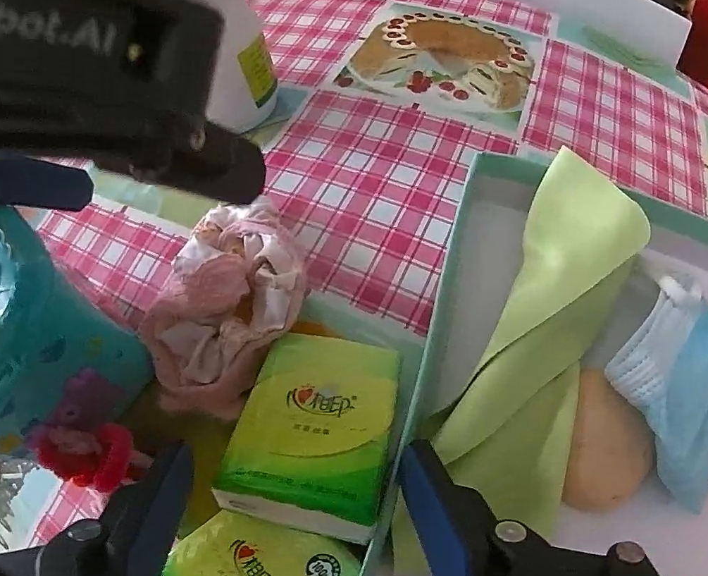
is the teal box at (473, 297) behind the green cloth at (551, 285) depth-wise
Yes or no?
Answer:
yes
Camera-to-red plush trinket at (88, 449) range?
Answer:
Its depth is about 126 millimeters.
Can you measure the teal embossed container at (1, 342) to the crumpled pink cloth at (231, 299)?
Answer:
Just about 81 millimeters.
